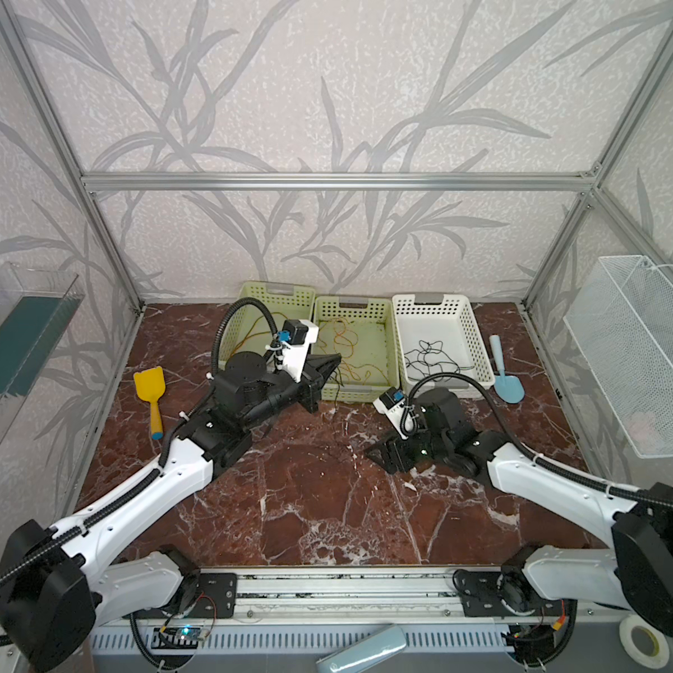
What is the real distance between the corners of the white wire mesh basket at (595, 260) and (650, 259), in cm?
9.5
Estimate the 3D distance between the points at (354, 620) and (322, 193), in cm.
90.6
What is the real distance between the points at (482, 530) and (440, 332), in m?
0.520
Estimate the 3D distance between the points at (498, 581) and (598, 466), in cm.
40.8
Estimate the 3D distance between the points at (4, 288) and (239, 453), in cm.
55.6
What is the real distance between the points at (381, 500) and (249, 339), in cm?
54.3
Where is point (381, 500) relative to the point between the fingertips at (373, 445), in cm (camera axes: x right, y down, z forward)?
1.9, 12.0, 1.8
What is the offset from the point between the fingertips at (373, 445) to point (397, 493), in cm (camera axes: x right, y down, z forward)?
5.6, 11.0, 2.7
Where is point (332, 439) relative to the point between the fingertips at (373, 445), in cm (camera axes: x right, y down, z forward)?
-8.0, 1.3, 10.5
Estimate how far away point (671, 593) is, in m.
0.408
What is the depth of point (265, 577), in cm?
78.6
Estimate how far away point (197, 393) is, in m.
1.041
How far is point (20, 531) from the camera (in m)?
0.419
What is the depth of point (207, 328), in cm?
118.0
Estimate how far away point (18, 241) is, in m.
0.797
